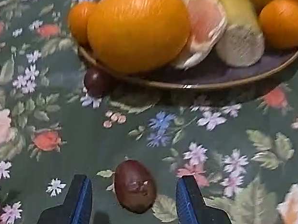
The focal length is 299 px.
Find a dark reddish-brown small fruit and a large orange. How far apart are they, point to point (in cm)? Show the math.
Dark reddish-brown small fruit: at (135, 184), depth ≈ 14.7 cm
Large orange: at (140, 27), depth ≈ 16.1 cm
Difference in the image plane ≈ 8.3 cm
Depth difference = 16.1 - 14.7 = 1.4 cm
Total distance = sqrt(difference in the image plane^2 + depth difference^2) = sqrt(8.3^2 + 1.4^2) = 8.4 cm
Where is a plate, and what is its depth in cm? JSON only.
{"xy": [236, 78], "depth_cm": 17.8}
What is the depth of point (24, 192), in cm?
15.8
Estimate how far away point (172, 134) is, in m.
0.175
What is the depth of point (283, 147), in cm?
15.6
